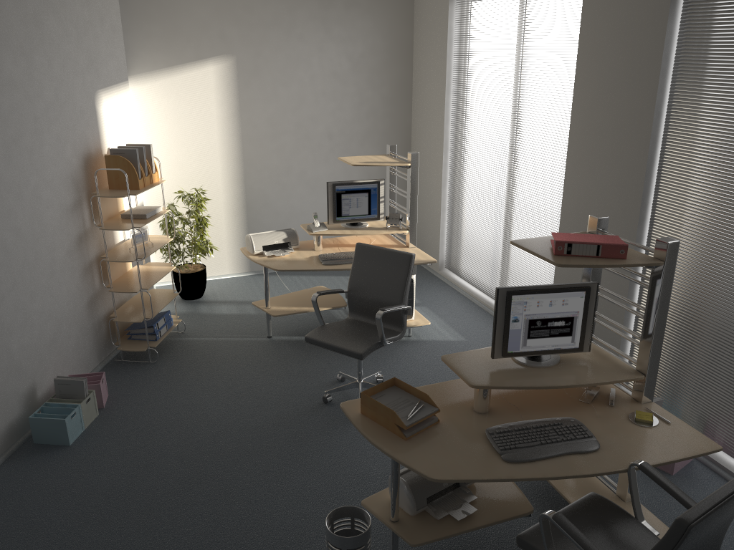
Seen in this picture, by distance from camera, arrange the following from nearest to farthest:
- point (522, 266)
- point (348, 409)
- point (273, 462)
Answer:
point (348, 409), point (273, 462), point (522, 266)

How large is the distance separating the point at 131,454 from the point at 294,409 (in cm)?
110

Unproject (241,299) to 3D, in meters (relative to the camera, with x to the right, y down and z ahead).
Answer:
(-1.26, 0.25, 6.42)

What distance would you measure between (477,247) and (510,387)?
3.44m

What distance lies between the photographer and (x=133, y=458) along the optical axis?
393cm

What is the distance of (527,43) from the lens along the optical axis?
516 centimetres

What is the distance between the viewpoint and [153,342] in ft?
17.0

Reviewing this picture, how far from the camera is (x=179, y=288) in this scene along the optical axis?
6.33 m

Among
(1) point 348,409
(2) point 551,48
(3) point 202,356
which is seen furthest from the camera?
(3) point 202,356

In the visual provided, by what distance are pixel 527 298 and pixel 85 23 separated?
383 centimetres

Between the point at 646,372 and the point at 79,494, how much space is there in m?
3.14

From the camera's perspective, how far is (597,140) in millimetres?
4440

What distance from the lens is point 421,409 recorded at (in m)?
2.96

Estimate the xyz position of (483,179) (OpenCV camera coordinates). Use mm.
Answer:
(1113, -914, 6074)

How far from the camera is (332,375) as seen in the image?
16.2ft

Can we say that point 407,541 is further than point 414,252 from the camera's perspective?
No

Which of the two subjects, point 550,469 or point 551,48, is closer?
point 550,469

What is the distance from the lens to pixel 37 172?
4189 mm

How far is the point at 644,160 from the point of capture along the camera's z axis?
160 inches

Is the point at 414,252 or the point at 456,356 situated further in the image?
the point at 414,252

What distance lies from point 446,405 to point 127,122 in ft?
12.6

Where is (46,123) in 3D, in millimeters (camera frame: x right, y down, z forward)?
(-2149, -1018, 4269)

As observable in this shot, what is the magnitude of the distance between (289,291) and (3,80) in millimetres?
2955
